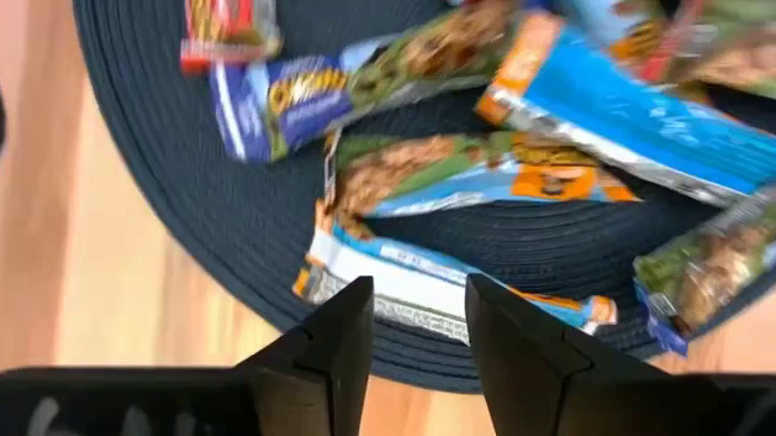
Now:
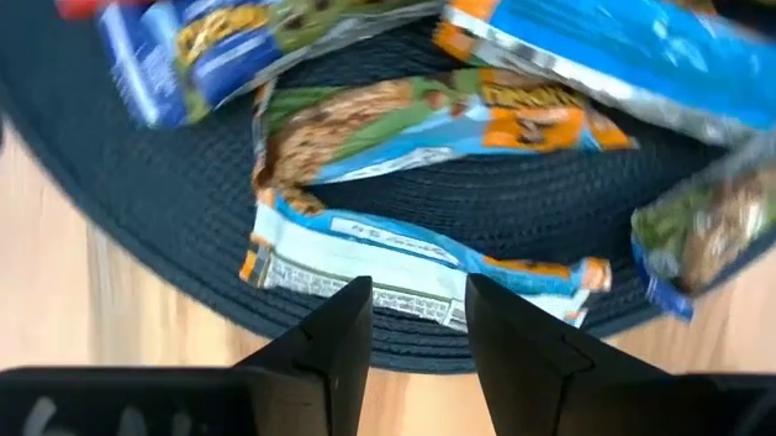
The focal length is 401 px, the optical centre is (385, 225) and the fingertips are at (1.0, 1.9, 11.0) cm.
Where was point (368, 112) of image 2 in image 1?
[419, 160]
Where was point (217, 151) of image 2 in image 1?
[287, 184]
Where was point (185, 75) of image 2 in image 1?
[271, 122]
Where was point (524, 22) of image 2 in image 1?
[550, 98]
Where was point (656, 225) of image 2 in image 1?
[656, 269]
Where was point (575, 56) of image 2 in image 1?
[591, 126]
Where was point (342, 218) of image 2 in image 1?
[389, 246]
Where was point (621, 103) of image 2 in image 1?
[626, 165]
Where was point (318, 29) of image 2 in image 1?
[384, 91]
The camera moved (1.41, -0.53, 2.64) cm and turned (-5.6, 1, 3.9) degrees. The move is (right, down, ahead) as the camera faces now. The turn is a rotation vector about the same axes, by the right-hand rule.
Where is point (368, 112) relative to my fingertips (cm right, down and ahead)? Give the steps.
In image 1: (419, 160)
Lens distortion: small
Without the rotation = (419, 160) rotated by (5.6, -1, -3.9) degrees = (407, 117)
Shift in x = 407 - 368 = 39 px
Pixels from centre = 407 - 385 = 22 px
Depth = (focal length × move right - pixels from centre × move ahead) / shift = (401 × 1.41 - 22 × 2.64) / 39 = (565.41 - 58.08) / 39 = 507.33 / 39 = 13.0 cm
Right of the camera = (x - centre x) × depth / focal length = (368 - 385) × 13.0 / 401 = -0.6 cm
Down from the camera = (y - centre y) × depth / focal length = (112 - 225) × 13.0 / 401 = -3.7 cm
Offset = (right, down, depth) - fingertips = (-0.6, -3.7, 13.0) - (1.0, 1.9, 11.0) = (-1.6, -5.6, 2.0) cm
Between the fingers? no
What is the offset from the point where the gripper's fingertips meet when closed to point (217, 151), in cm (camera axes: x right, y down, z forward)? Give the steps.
In image 1: (287, 184)
Lens distortion: small
Without the rotation = (287, 184) rotated by (5.6, -1, -3.9) degrees = (274, 151)
Shift in x = 274 - 217 = 57 px
Pixels from centre = 274 - 385 = -111 px
Depth = (focal length × move right - pixels from centre × move ahead) / shift = (401 × 1.41 - (-111) × 2.64) / 57 = (565.41 - (-293.04)) / 57 = 858.45 / 57 = 15.1 cm
Right of the camera = (x - centre x) × depth / focal length = (217 - 385) × 15.1 / 401 = -6.3 cm
Down from the camera = (y - centre y) × depth / focal length = (151 - 225) × 15.1 / 401 = -2.8 cm
Offset = (right, down, depth) - fingertips = (-6.3, -2.8, 15.1) - (1.0, 1.9, 11.0) = (-7.3, -4.7, 4.1) cm
Between the fingers? no
